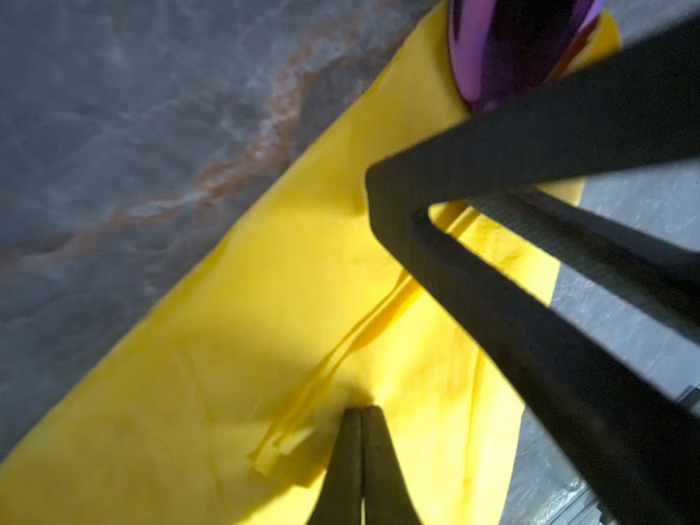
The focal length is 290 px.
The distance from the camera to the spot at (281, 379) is 0.078 m.
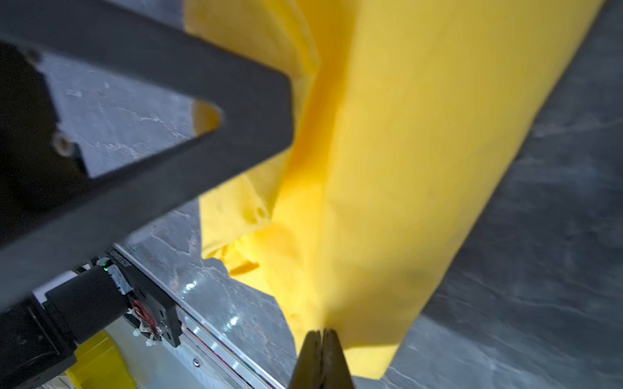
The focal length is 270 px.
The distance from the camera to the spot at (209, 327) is 0.239 m.
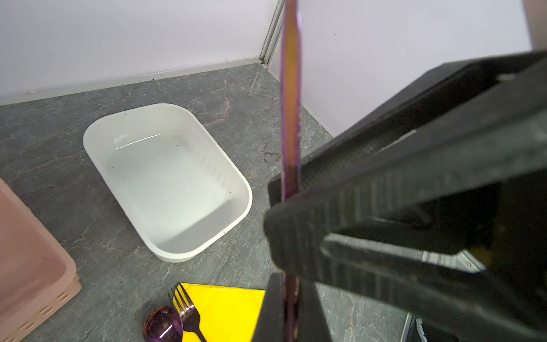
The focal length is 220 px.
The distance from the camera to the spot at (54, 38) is 0.379 m.
